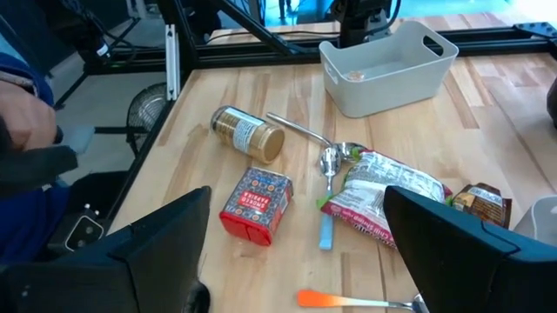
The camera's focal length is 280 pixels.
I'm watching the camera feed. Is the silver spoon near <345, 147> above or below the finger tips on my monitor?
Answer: above
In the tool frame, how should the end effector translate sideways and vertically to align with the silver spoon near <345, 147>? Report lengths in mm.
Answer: 90 mm to the right, then 82 mm down
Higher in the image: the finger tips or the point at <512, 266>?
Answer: the finger tips
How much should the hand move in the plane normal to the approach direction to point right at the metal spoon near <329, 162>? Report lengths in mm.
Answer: 66 mm to the right, then 101 mm down
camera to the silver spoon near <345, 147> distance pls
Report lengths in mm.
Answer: 420 mm
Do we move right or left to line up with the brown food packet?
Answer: right
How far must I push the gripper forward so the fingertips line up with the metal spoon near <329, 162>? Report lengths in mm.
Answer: 289 mm
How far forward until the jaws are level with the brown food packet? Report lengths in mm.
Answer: 182 mm
